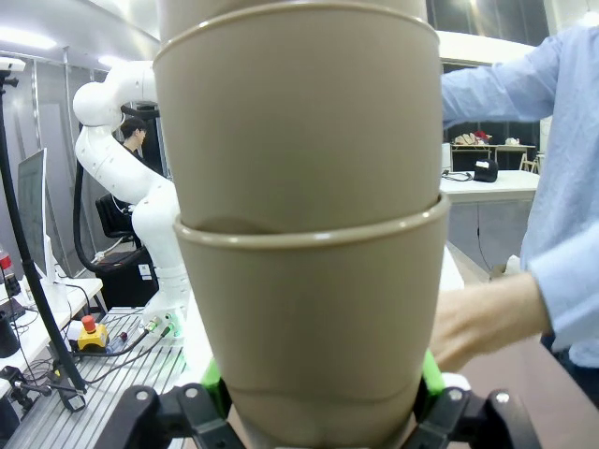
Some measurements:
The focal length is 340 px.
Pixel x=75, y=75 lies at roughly 3376 mm from the camera.
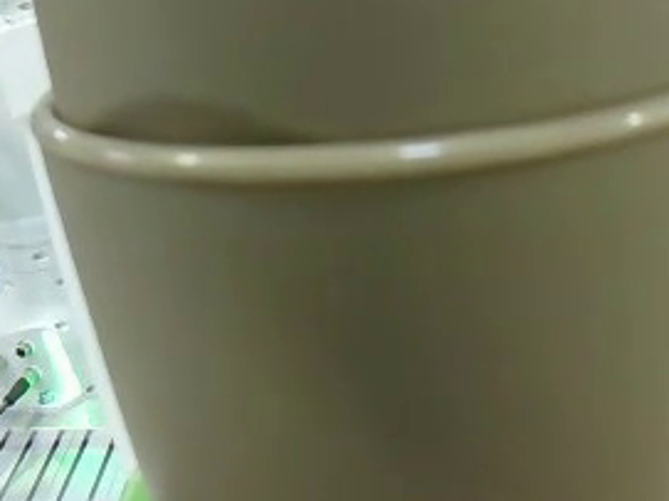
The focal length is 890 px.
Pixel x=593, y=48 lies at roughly 60 mm from the camera.
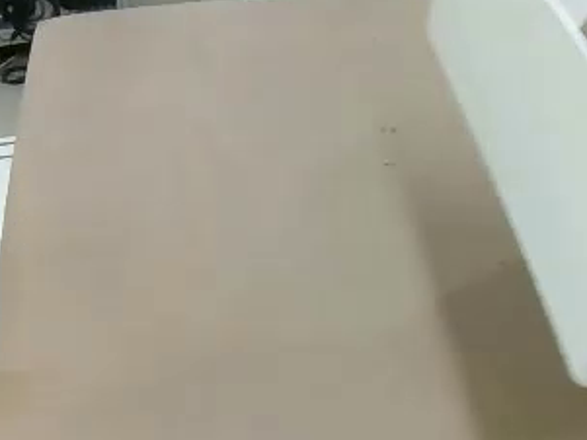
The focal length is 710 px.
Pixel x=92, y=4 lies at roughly 2493 mm from the camera.
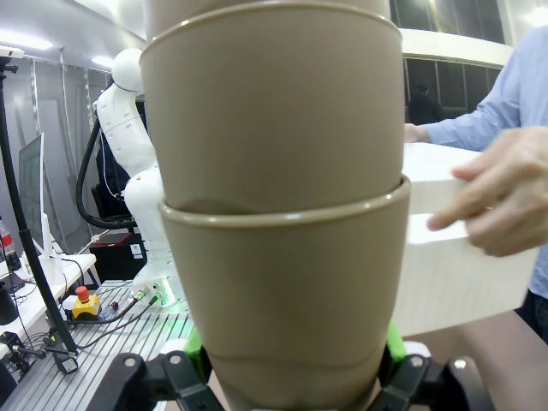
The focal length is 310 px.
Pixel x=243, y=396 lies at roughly 86 mm from the camera.
